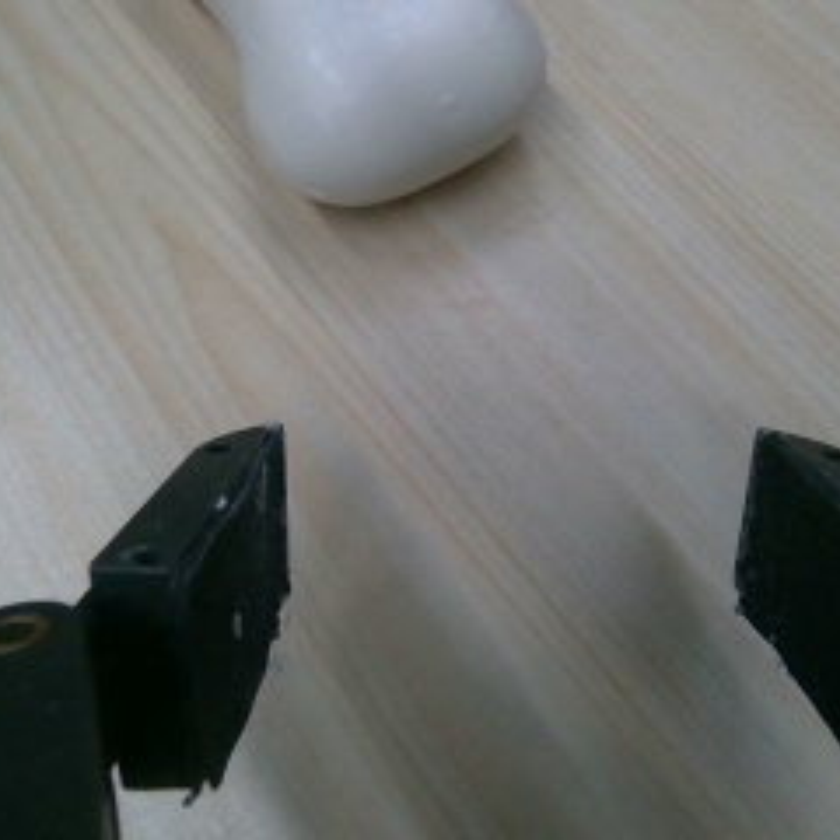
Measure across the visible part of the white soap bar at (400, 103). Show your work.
Real span ≈ 4.6 cm
Endpoints: (246, 103), (530, 103)
Apparent span = 530 - 246 = 284 px
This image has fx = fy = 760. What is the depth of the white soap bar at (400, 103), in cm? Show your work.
Distance = focal length × real span / apparent span = 760 × 4.6 / 284 = 12.3 cm
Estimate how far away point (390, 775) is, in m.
0.12
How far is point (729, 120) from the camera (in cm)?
15.1
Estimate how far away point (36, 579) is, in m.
0.12
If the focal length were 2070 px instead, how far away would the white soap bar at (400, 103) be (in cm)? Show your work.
Distance = focal length × real span / apparent span = 2070 × 4.6 / 284 = 33.5 cm
